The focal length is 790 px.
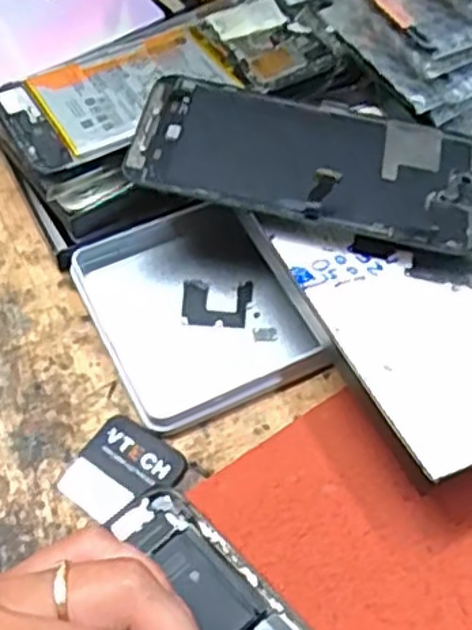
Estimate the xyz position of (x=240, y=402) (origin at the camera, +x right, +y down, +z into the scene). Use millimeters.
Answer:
(2, 38, 343)

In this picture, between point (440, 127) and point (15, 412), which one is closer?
point (15, 412)

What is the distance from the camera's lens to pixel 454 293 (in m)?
0.34

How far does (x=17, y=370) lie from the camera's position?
0.35m

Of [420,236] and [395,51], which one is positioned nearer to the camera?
[420,236]

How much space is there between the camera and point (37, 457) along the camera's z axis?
1.081ft

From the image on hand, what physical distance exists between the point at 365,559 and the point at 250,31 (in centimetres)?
26.5

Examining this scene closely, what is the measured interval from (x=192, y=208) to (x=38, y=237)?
79 millimetres

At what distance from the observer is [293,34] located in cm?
40.6

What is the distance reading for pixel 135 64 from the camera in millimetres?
393

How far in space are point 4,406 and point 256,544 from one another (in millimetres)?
125

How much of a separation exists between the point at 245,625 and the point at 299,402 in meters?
0.10

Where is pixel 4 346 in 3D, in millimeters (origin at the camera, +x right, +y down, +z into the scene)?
(-106, 14, 358)

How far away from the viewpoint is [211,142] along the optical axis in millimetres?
354

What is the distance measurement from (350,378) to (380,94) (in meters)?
0.15

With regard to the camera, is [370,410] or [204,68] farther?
[204,68]

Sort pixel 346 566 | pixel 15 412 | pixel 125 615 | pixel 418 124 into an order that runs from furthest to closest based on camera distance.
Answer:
pixel 418 124 → pixel 15 412 → pixel 346 566 → pixel 125 615

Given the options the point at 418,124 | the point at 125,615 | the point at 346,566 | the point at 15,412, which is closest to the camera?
the point at 125,615

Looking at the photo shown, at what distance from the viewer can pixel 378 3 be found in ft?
1.22

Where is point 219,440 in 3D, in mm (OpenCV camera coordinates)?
(-7, 53, 337)

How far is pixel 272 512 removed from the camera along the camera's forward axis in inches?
12.45

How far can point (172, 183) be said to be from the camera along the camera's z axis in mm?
343

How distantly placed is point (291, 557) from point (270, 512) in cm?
1.9
